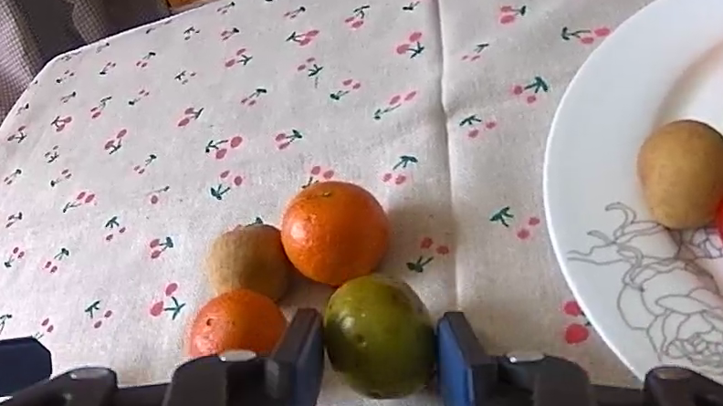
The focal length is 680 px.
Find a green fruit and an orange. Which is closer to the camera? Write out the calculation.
Green fruit: pixel (377, 325), depth ≈ 13.8 cm
Orange: pixel (337, 230), depth ≈ 19.1 cm
Compare the depths: 13.8 < 19.1
Answer: green fruit
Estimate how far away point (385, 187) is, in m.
0.229
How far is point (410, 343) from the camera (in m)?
0.138
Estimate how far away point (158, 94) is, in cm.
34.2
